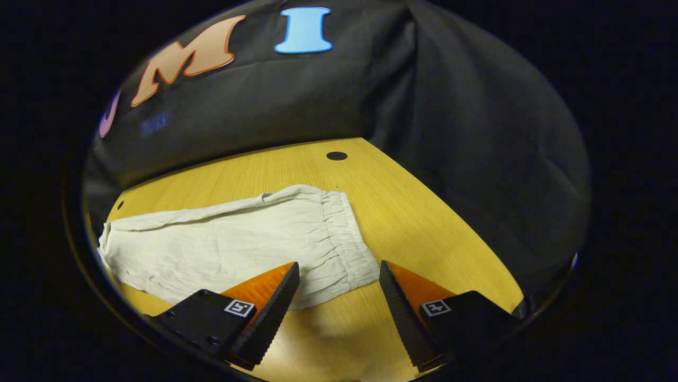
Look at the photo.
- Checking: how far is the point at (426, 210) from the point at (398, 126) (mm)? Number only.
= 494
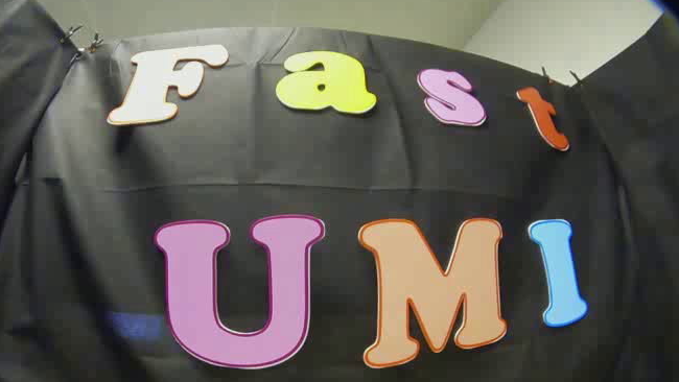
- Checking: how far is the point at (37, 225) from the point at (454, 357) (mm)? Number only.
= 919
